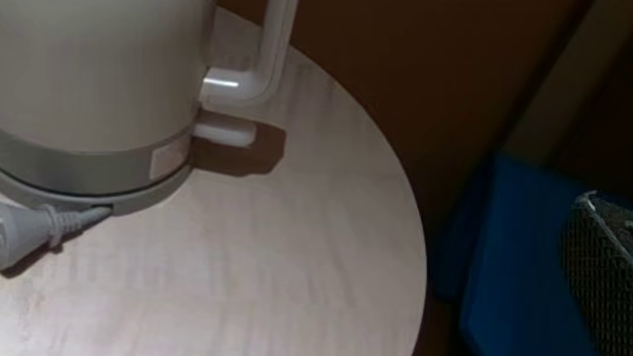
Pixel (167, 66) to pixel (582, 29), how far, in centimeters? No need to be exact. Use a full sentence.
From pixel (167, 66) to pixel (582, 29) it is 44 centimeters.
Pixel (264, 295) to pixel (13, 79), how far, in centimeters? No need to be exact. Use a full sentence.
From pixel (264, 295) to pixel (13, 79) it is 17 centimeters.
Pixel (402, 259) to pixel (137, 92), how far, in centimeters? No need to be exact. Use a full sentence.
From pixel (402, 259) to pixel (137, 92) it is 19 centimeters.
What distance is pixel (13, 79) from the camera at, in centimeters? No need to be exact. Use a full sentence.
Seen from the camera, pixel (13, 79) lies at a depth of 38 centimeters.
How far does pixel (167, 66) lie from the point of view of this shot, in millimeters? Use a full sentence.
Pixel (167, 66) is at a depth of 402 millimeters.
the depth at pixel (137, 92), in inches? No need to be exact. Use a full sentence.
The estimated depth of pixel (137, 92) from the camera is 16 inches.
